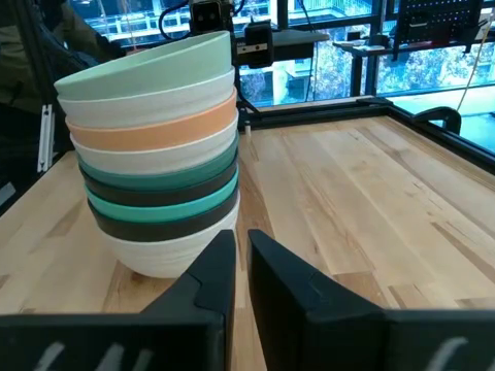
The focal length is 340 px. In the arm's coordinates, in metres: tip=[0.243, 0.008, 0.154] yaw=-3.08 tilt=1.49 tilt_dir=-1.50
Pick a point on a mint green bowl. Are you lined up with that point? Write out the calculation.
Mint green bowl: at (186, 62)
Going straight down, the gripper lands: below the image
Offset right in the image ≈ -0.023 m
Offset up in the image ≈ 0.146 m
Image right, in the arm's axes = (cos(yaw), sin(yaw)) = (cos(-3.08), sin(-3.08)) = (-0.998, -0.062)
Image up, in the arm's axes = (-sin(yaw), cos(yaw)) = (0.062, -0.998)
Move = offset right × image right + offset up × image up = -0.023 × (-0.998, -0.062) + 0.146 × (0.062, -0.998) = (0.032, -0.144) m
Goal = tip + move = (0.243, 0.008) + (0.032, -0.144) = (0.275, -0.136) m
Distance to move = √(0.032² + (-0.144)²) = 0.148 m
Lined up (within 0.02 m)? 0.148 ≥ 0.02, so no
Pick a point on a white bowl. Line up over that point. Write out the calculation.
White bowl: at (139, 109)
Going straight down, the gripper lands: below the image
Offset right in the image ≈ -0.058 m
Offset up in the image ≈ 0.137 m
Image right, in the arm's axes = (cos(yaw), sin(yaw)) = (cos(-3.08), sin(-3.08)) = (-0.998, -0.062)
Image up, in the arm's axes = (-sin(yaw), cos(yaw)) = (0.062, -0.998)
Move = offset right × image right + offset up × image up = -0.058 × (-0.998, -0.062) + 0.137 × (0.062, -0.998) = (0.066, -0.133) m
Goal = tip + move = (0.243, 0.008) + (0.066, -0.133) = (0.309, -0.125) m
Distance to move = √(0.066² + (-0.133)²) = 0.148 m
Lined up before the move (within 0.02 m)? 0.148 ≥ 0.02, so no
